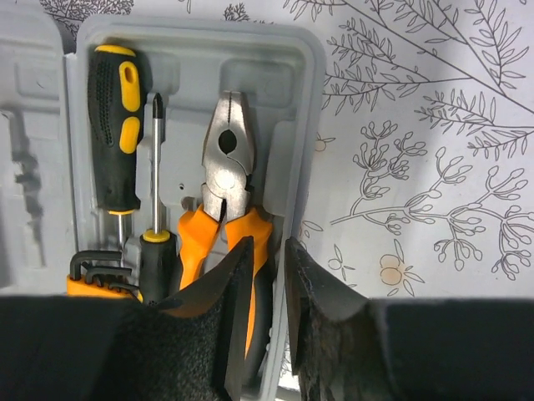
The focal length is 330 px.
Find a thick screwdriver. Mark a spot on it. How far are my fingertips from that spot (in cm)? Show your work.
Where the fingertips would meet: at (268, 245), depth: about 14.9 cm
Thick screwdriver: at (115, 91), depth: about 15.8 cm
Ahead = object depth - fingertip depth = 15.8 - 14.9 = 0.9 cm
Right of the fingertips: about -7.4 cm
Down from the fingertips: about -7.3 cm
Total distance = sqrt(ahead^2 + right^2 + down^2) = sqrt(0.9^2 + (-7.4)^2 + (-7.3)^2) = 10.4 cm
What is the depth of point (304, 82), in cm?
15.5
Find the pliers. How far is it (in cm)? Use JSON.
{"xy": [229, 154], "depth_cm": 15.1}
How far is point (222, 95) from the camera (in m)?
0.150
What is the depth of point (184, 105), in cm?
17.3
